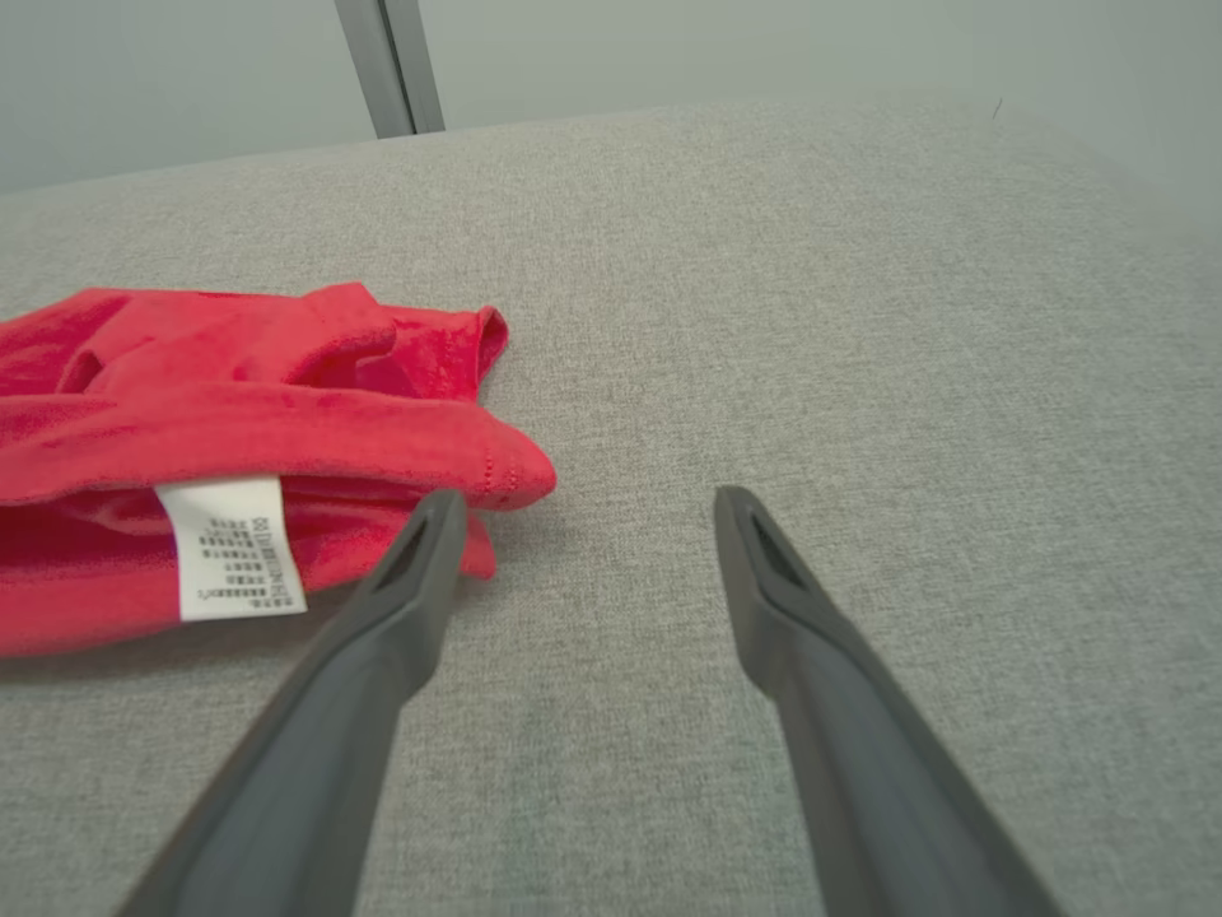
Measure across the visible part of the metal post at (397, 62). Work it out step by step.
Actual span ≈ 7.4 cm
Endpoints: (357, 72), (429, 56)
Span in pixels = √((429 - 357)² + (72 - 56)²) = 74 px
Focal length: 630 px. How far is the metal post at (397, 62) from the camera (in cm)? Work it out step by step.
Depth = focal length · actual span / span in pixels = 630 · 7.4 / 74 = 63.0 cm
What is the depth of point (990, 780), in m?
0.13
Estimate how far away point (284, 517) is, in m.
0.13
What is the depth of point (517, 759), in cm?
14.4
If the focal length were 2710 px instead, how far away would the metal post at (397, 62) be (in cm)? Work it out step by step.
Depth = focal length · actual span / span in pixels = 2710 · 7.4 / 74 = 271.0 cm
